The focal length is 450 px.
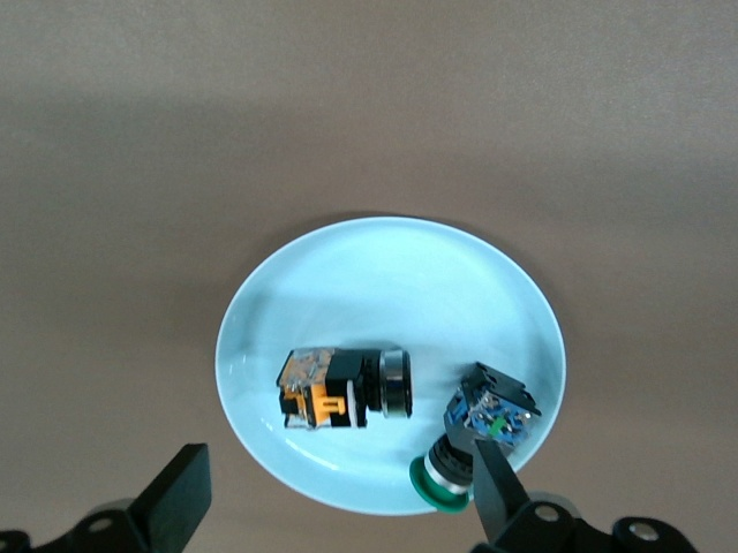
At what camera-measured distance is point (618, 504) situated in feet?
0.94

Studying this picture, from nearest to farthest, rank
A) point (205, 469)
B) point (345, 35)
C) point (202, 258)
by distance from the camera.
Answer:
1. point (205, 469)
2. point (345, 35)
3. point (202, 258)

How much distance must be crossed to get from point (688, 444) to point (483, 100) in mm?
236

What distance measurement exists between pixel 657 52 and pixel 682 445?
221 mm

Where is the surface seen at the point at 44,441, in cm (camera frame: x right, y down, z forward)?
(-21.4, 10.4, 28.8)

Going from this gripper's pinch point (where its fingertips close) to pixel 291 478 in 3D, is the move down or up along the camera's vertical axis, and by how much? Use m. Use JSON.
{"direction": "down", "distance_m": 0.057}

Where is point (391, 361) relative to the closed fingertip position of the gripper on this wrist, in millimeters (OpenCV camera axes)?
(20, -22, 64)

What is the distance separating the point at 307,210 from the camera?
225mm

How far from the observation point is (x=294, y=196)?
22.3 centimetres

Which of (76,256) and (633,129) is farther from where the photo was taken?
(76,256)

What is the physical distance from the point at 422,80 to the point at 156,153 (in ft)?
0.44

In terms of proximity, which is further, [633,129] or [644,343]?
[644,343]

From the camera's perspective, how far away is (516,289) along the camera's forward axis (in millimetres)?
227

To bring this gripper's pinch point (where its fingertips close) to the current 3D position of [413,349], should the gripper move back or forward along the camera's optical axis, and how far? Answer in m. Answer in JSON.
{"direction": "forward", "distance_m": 0.085}

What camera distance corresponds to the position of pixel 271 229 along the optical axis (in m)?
0.23

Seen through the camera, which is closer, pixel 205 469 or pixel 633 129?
pixel 205 469

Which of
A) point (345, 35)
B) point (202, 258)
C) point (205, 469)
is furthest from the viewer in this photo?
point (202, 258)

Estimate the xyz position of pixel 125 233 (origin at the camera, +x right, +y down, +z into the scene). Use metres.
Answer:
(-0.130, -0.025, 0.234)

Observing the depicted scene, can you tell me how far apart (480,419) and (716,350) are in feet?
0.45

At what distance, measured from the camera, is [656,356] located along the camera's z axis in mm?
246

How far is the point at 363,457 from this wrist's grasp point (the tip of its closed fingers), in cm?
12.3

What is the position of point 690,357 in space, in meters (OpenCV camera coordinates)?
(0.176, 0.042, 0.245)

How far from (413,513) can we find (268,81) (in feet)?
0.82

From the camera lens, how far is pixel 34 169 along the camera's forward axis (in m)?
0.22

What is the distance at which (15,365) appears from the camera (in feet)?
0.88

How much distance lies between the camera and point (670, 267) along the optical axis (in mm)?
227

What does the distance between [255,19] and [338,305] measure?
0.14m
